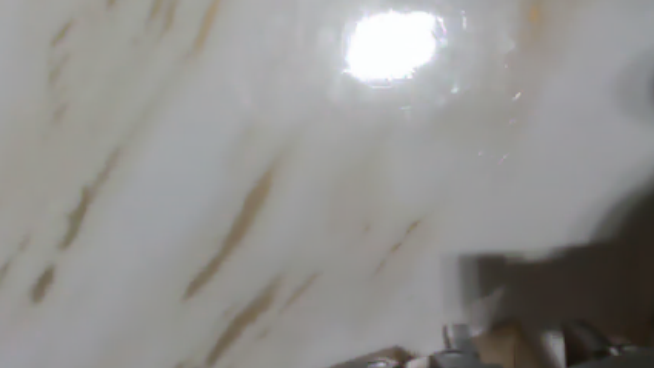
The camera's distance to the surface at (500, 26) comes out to 250 millimetres.
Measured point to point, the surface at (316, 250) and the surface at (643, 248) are 127 millimetres apart.
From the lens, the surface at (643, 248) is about 250 millimetres away.
